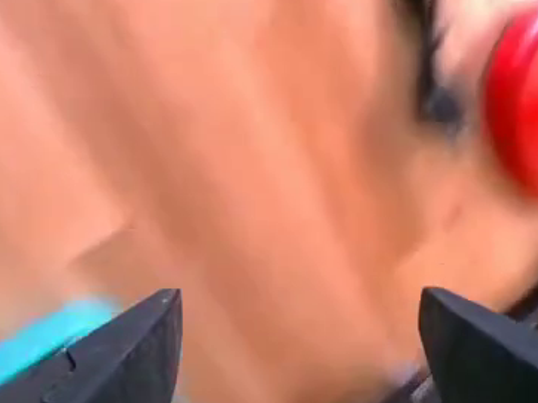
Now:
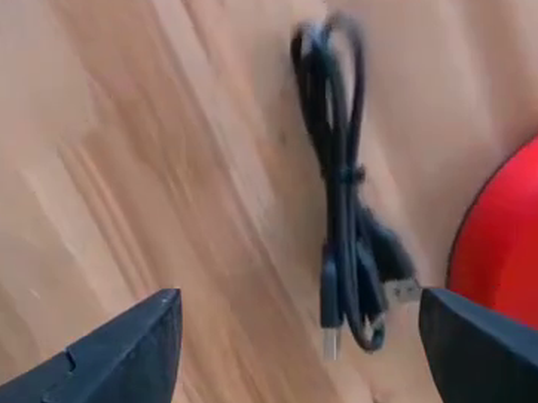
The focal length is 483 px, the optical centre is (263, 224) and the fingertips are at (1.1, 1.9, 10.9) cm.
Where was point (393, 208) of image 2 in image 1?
[455, 62]
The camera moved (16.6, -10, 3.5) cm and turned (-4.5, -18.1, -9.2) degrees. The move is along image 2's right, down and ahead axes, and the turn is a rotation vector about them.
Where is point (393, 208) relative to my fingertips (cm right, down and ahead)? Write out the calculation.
In image 1: (455, 62)
Lens distortion: small
With the camera's turn undone = (455, 62) rotated by (4.5, 18.1, 9.2) degrees = (712, 32)
Shift in x = 712 - 393 = 319 px
Pixels from centre = 712 - 263 = 449 px
Depth = (focal length * move right - pixels from centre * move ahead) / shift = (483 * 16.6 - 449 * 3.5) / 319 = (8017.8 - 1571.5) / 319 = 6446.3 / 319 = 20.2 cm
Right of the camera = (x - centre x) * depth / focal length = (393 - 263) * 20.2 / 483 = 5.4 cm
Down from the camera = (y - centre y) * depth / focal length = (208 - 224) * 20.2 / 483 = -0.7 cm
From the fingertips = (right, down, depth) - fingertips = (5.4, -0.7, 20.2) - (1.1, 1.9, 10.9) = (4.3, -2.6, 9.3) cm
Between the fingers? no
